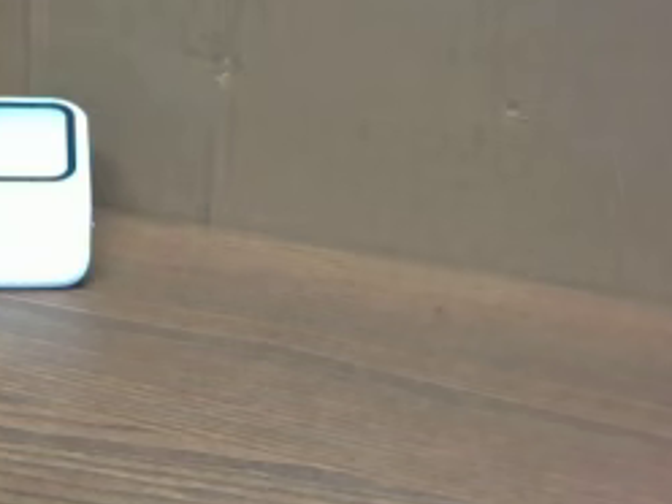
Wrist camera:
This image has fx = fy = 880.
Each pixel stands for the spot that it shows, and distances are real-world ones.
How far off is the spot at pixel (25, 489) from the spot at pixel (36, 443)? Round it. That's roughly 3 centimetres.
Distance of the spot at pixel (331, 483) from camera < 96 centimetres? yes
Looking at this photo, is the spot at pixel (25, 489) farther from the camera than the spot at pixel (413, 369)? no
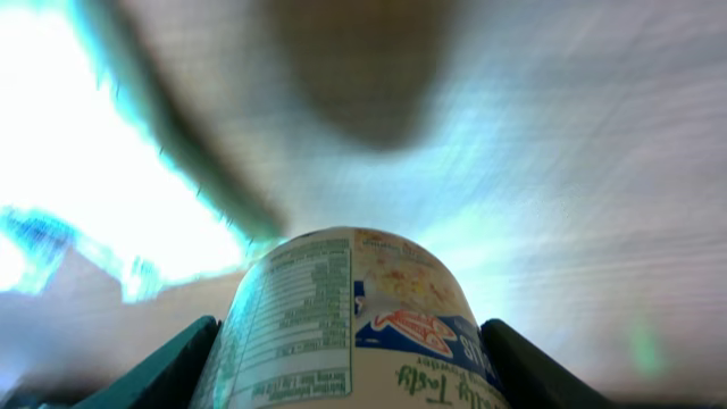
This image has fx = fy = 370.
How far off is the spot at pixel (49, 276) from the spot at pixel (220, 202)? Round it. That's roughly 16 centimetres.
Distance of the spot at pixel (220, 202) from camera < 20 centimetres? yes
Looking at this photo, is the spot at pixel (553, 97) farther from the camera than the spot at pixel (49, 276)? no
